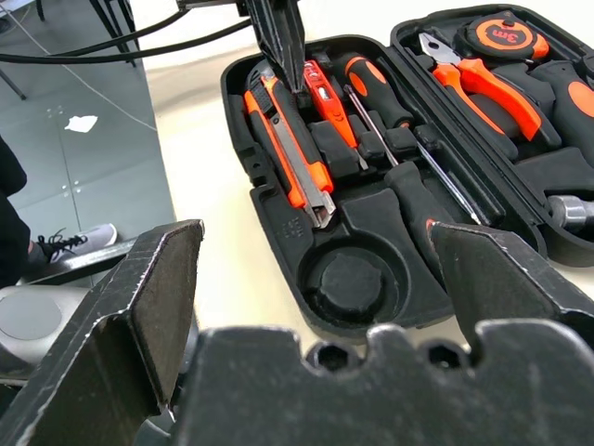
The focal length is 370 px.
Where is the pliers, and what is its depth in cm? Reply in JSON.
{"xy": [458, 74], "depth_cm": 27.3}
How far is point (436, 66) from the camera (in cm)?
28.8
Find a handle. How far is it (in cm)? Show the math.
Pixel: (368, 81)
Edges: (361, 101), (387, 82)
Span in pixels = sqrt((387 - 361)^2 + (101 - 82)^2) = 32 px
True span: about 2.4 cm
Distance = focal length * true span / span in pixels = 370 * 2.4 / 32 = 27.8 cm
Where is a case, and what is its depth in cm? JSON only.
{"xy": [357, 273], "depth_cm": 19.6}
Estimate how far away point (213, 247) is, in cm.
22.9
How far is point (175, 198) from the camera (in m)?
0.25
